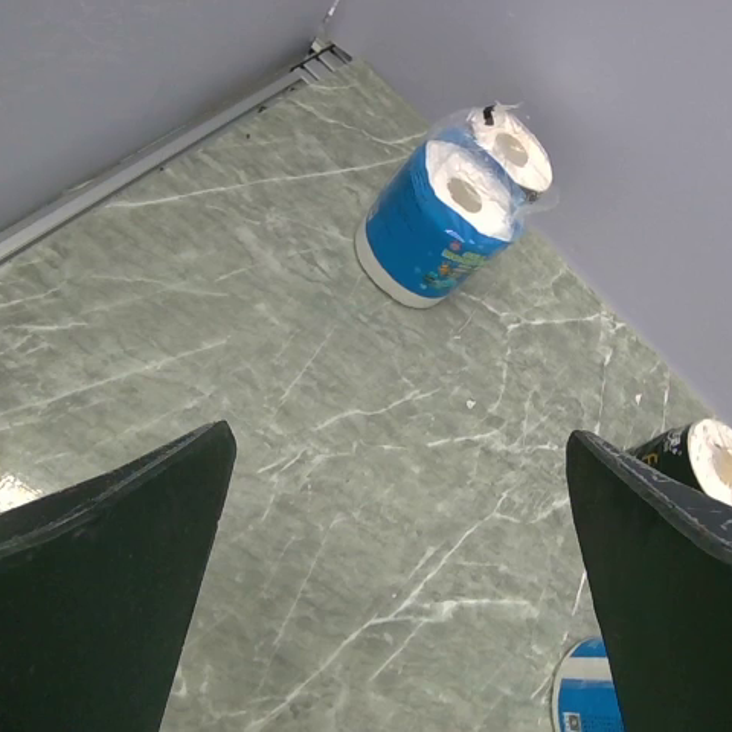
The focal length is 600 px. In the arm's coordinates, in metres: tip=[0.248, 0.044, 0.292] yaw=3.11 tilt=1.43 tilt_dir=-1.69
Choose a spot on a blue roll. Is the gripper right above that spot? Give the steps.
Blue roll: pixel (427, 235)
Where the gripper would land: (154, 592)
Offset right in the image ≈ 0.129 m
Offset up in the image ≈ 0.276 m
Image right, in the arm's axes = (cos(yaw), sin(yaw)) = (cos(3.11), sin(3.11)) = (-1.000, 0.032)
Image up, in the arm's axes = (-sin(yaw), cos(yaw)) = (-0.032, -1.000)
Move = offset right × image right + offset up × image up = 0.129 × (-1.000, 0.032) + 0.276 × (-0.032, -1.000) = (-0.138, -0.272) m
New position = tip + move = (0.248, 0.044) + (-0.138, -0.272) = (0.110, -0.228) m
Length of the move = √((-0.138)² + (-0.272)²) = 0.305 m
Lined up (within 0.02 m)? 0.305 ≥ 0.02, so no
